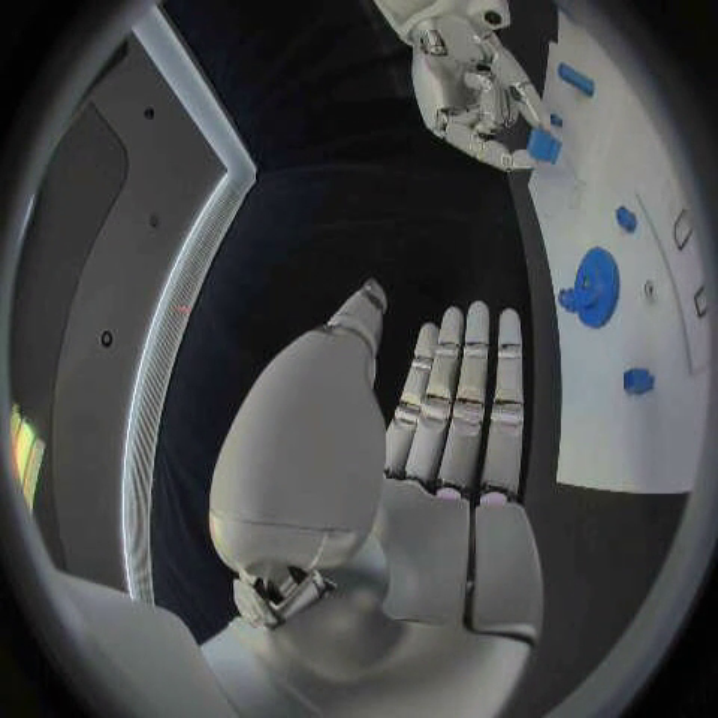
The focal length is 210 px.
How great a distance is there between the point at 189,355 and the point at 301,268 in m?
0.719

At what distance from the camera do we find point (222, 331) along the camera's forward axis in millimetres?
855

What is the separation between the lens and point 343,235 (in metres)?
0.858

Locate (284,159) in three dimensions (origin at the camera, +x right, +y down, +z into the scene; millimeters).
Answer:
(-568, -1201, 1208)

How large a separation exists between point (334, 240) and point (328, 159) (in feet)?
2.152

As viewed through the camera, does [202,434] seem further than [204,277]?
No

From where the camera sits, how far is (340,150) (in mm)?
1040

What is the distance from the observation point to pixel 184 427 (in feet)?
2.473

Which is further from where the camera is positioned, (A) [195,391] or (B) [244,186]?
(B) [244,186]

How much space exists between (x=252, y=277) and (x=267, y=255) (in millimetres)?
120

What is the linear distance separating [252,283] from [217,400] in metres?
0.466

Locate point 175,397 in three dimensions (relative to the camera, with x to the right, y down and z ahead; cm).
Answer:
(-97.5, 16.0, 81.9)

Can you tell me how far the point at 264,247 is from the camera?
95.7 cm

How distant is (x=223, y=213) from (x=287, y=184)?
1.584 ft

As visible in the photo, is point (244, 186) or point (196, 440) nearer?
point (196, 440)

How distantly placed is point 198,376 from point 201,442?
26.3 centimetres

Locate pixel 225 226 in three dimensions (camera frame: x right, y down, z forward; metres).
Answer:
(-0.920, -0.722, 1.111)

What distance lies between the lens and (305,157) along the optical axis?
3.800ft

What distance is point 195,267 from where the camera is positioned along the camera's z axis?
98.8 cm

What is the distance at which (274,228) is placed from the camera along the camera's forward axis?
99.1 cm

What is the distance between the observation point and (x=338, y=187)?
3.203 ft
